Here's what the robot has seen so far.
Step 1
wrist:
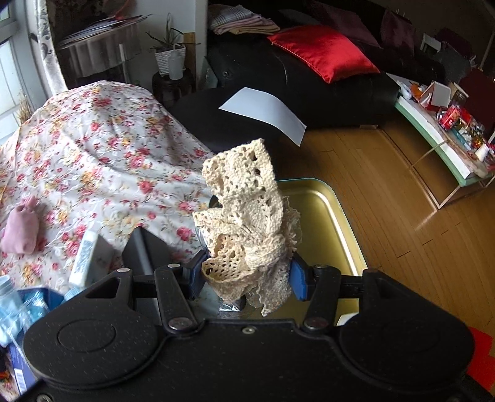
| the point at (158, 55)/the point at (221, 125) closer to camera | the point at (221, 125) |
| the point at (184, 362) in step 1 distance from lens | 4.5 cm |
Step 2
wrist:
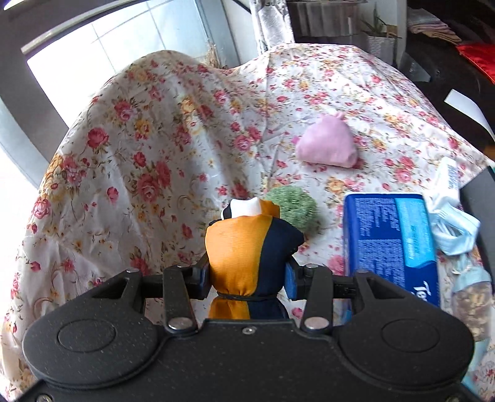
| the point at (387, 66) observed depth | 47.4 cm |
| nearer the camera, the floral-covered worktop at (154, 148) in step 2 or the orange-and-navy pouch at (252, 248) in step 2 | the orange-and-navy pouch |
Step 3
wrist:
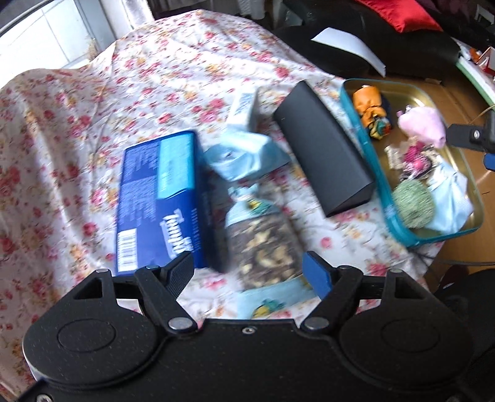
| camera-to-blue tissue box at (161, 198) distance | 20.1 cm |
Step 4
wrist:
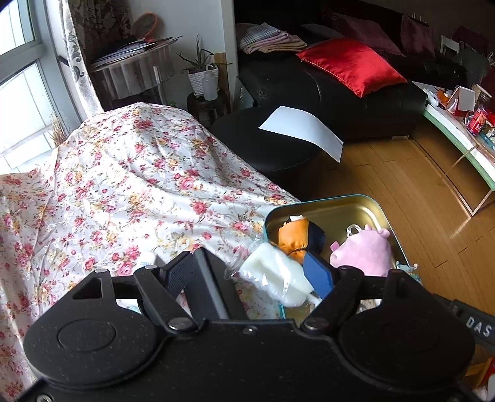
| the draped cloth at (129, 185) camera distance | 39.2 cm |
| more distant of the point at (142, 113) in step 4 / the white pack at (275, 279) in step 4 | the point at (142, 113) in step 4 |
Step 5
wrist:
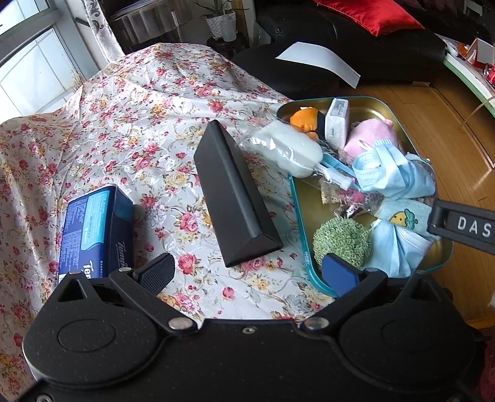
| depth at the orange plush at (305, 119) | 29.7 cm |
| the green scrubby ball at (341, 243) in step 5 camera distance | 19.8 cm |
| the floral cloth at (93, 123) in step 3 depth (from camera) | 32.2 cm |
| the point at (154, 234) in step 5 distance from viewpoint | 26.7 cm |
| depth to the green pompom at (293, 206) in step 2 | 24.0 cm |
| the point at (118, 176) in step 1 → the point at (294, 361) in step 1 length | 36.2 cm |
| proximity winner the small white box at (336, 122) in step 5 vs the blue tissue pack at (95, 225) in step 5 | the blue tissue pack |
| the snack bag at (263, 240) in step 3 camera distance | 19.5 cm |
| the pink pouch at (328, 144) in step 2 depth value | 28.3 cm |
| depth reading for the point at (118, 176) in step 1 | 32.3 cm |
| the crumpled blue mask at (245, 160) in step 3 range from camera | 22.4 cm |
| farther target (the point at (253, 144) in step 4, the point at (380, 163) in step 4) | the point at (380, 163) in step 4 |
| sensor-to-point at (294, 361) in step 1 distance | 4.6 cm |
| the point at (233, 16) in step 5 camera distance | 75.8 cm |
